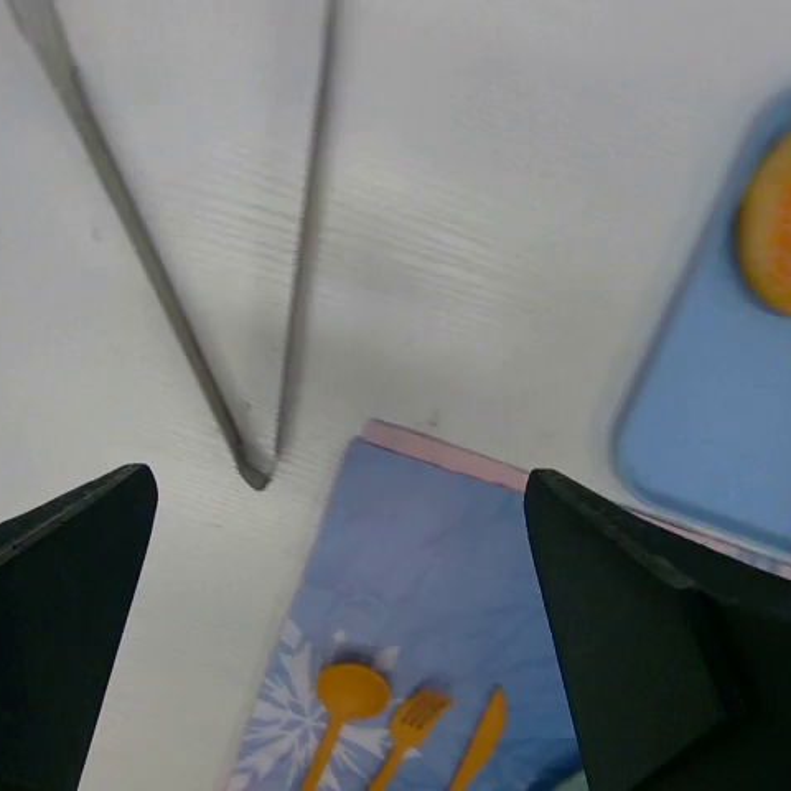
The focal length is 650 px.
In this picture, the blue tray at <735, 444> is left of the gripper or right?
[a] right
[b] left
a
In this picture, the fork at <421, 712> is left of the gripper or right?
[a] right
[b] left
a
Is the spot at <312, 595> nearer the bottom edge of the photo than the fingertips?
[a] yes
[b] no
a
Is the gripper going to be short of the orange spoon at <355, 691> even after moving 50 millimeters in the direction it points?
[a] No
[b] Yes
a
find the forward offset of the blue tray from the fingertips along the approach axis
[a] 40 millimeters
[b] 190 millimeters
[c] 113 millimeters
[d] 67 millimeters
c
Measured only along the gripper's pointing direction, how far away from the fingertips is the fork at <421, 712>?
14 millimeters.
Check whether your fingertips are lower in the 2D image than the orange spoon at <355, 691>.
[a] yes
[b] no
b
